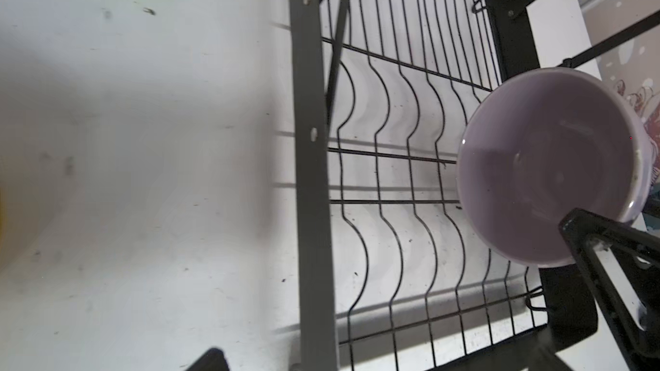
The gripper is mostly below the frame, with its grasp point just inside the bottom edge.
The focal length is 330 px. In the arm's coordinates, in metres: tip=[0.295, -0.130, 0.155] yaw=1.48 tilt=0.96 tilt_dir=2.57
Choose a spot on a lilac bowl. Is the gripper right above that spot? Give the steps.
Lilac bowl: pixel (552, 169)
Going straight down, the gripper lands at: (246, 330)
Gap right in the image ~ 0.168 m
Gap up in the image ~ 0.099 m
Image right, in the arm's axes = (cos(yaw), sin(yaw)) = (cos(1.48), sin(1.48)) = (0.091, 0.996)
Image up, in the arm's axes = (-sin(yaw), cos(yaw)) = (-0.996, 0.091)
Move = gap right * image right + gap up * image up = 0.168 * (0.091, 0.996) + 0.099 * (-0.996, 0.091) = (-0.083, 0.176) m
Goal = tip + move = (0.295, -0.130) + (-0.083, 0.176) = (0.212, 0.046) m
Distance to move = sqrt((-0.083)**2 + 0.176**2) = 0.195 m
Lined up (within 0.02 m)? 0.195 >= 0.02, so no
